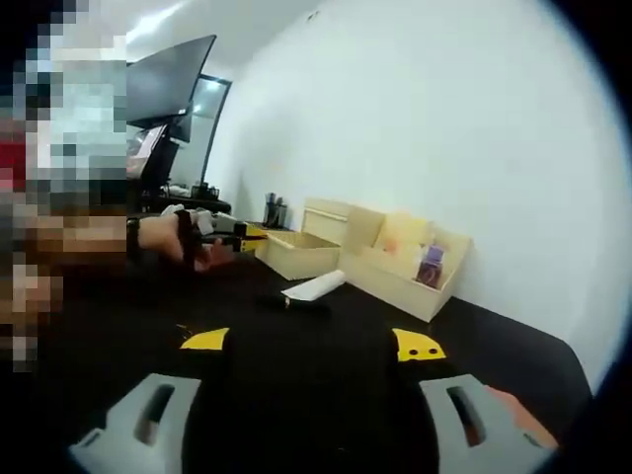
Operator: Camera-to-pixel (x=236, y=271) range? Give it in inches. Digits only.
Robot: 13.2
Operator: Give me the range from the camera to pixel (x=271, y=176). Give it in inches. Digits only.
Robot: 40.4
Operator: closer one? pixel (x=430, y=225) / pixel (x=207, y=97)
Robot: pixel (x=430, y=225)
